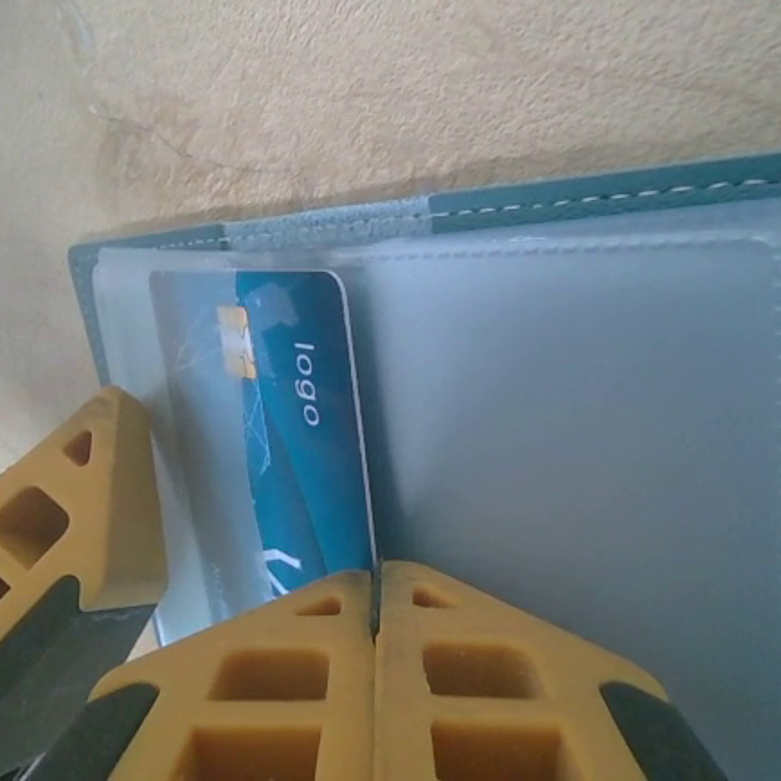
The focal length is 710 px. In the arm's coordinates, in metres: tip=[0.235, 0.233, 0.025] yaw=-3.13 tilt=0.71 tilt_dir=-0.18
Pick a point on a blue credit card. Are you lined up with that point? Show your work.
Blue credit card: pixel (310, 439)
Spot straight below the gripper: (436, 556)
Offset right in the picture ≈ -0.017 m
Offset up in the picture ≈ 0.015 m
Picture right, in the arm's axes = (cos(yaw), sin(yaw)) = (cos(-3.13), sin(-3.13)) = (-1.000, -0.012)
Picture up, in the arm's axes = (-sin(yaw), cos(yaw)) = (0.012, -1.000)
Move = offset right × picture right + offset up × picture up = -0.017 × (-1.000, -0.012) + 0.015 × (0.012, -1.000) = (0.017, -0.015) m
Goal = tip + move = (0.235, 0.233) + (0.017, -0.015) = (0.252, 0.218) m
Length of the move = √(0.017² + (-0.015)²) = 0.023 m
Lined up (within 0.02 m)? 0.023 ≥ 0.02, so no
